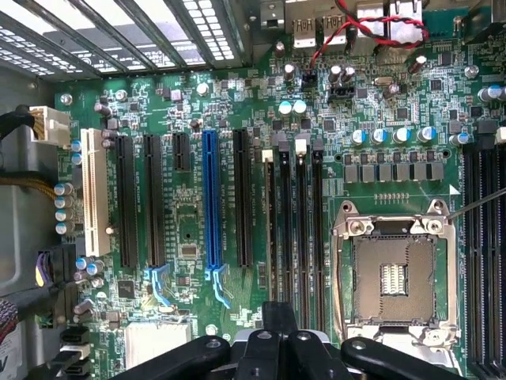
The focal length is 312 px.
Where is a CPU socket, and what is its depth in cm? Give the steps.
Position in the image: (391, 277)
Edges: (394, 235), (394, 324)
Apparent span = 324 - 235 = 89 px
Real span: about 5.8 cm
Depth = focal length * real span / apparent span = 312 * 5.8 / 89 = 20.3 cm
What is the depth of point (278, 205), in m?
0.21
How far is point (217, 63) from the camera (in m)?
0.20
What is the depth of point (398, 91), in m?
0.20
